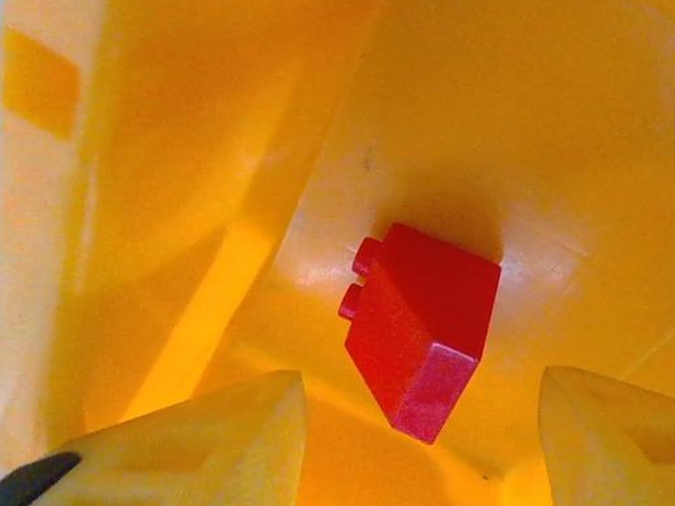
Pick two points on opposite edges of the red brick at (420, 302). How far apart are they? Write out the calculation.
True size ≈ 3.7 cm
Edges: (378, 405), (445, 242)
Size in the image = √((445 − 378)² + (405 − 242)²) = 176 px
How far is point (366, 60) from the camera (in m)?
0.107
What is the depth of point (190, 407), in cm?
7.4
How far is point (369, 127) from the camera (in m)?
0.114
